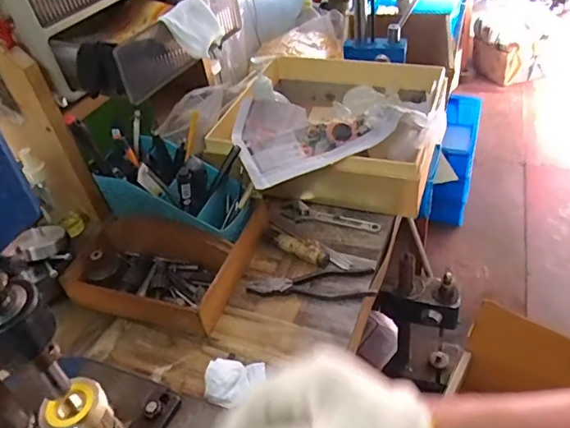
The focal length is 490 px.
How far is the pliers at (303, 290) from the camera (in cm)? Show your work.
Edges: (248, 293), (373, 290)
True size parallel to the image plane: about 15.5 cm
Size in the image = sqrt((373 - 248)^2 + (293 - 290)^2) = 125 px
Distance = focal length * true size / size in the image = 490 * 15.5 / 125 = 60.8 cm
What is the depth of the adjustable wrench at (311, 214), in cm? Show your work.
Edges: (281, 211), (381, 225)
True size parallel to the image plane: about 14.3 cm
Size in the image = sqrt((381 - 281)^2 + (225 - 211)^2) = 101 px
Distance = focal length * true size / size in the image = 490 * 14.3 / 101 = 69.4 cm
